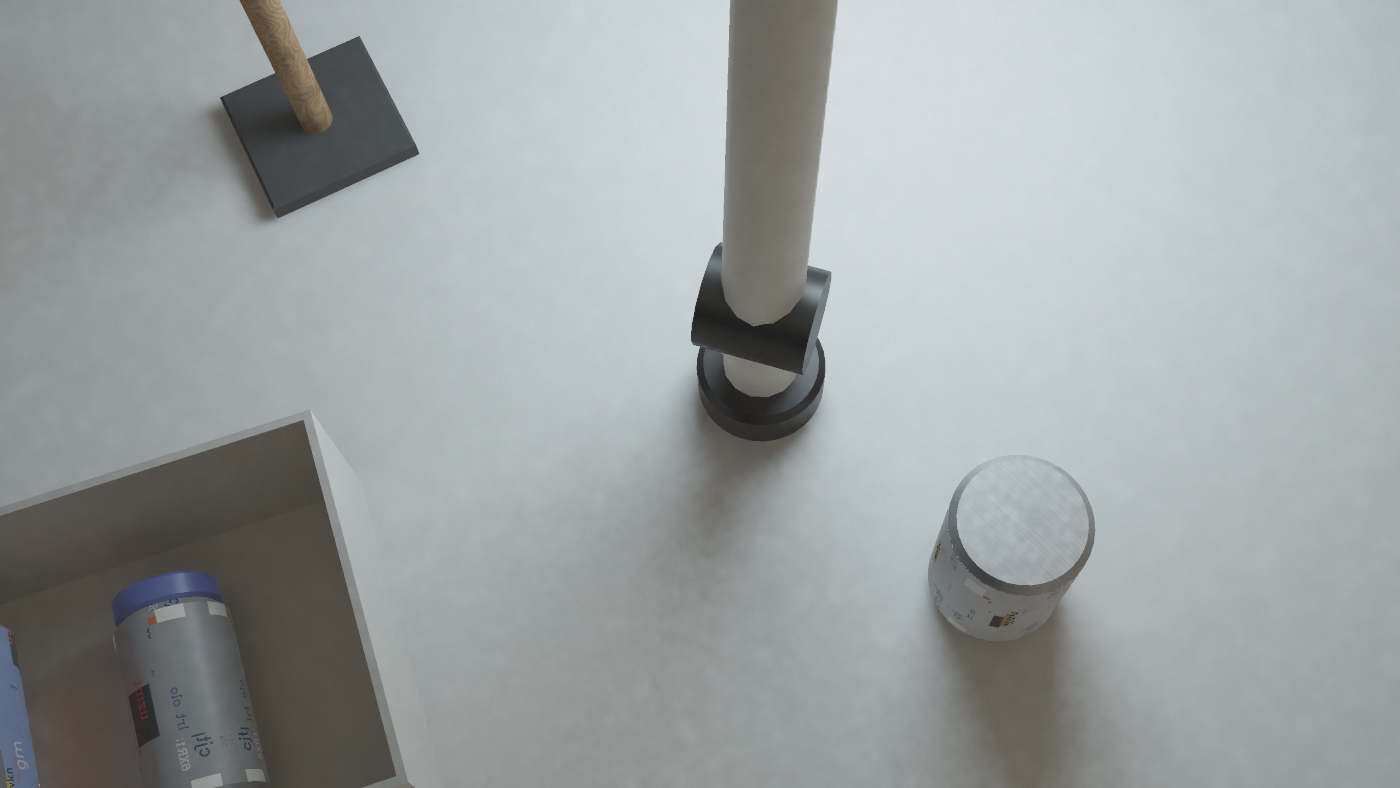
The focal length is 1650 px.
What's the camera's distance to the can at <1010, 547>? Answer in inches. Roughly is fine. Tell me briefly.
Somewhere near 32 inches.

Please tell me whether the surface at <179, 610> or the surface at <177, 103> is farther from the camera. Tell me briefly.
The surface at <177, 103>, I'd say.

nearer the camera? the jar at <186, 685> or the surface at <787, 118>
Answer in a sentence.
The surface at <787, 118> is nearer the lens.

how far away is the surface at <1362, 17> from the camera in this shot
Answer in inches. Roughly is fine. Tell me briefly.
Maybe 42 inches.

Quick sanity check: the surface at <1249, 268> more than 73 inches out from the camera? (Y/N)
N

